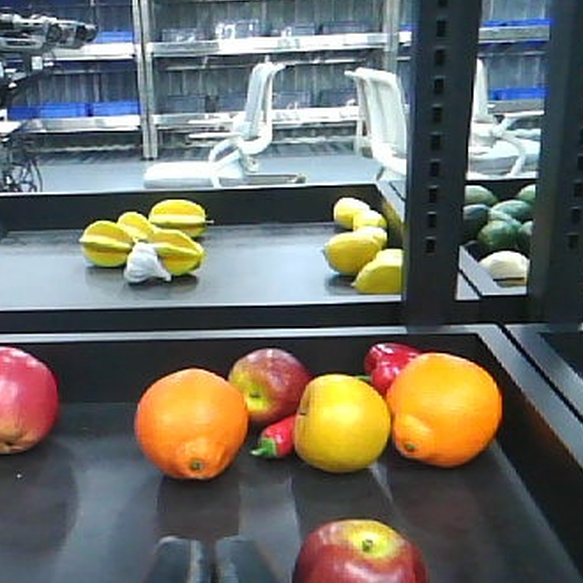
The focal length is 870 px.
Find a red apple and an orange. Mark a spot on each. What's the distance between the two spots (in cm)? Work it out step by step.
Red apple: at (4, 403), depth ≈ 77.1 cm
Orange: at (444, 400), depth ≈ 69.2 cm
Gap across the image ≈ 36.6 cm
Depth gap = 77.1 − 69.2 = 7.9 cm
Distance = √(gap across the image² + depth gap²) = √(36.6² + 7.9²) = 37.4 cm
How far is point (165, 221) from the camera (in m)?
1.56
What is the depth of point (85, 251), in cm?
144.7
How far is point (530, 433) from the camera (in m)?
0.69
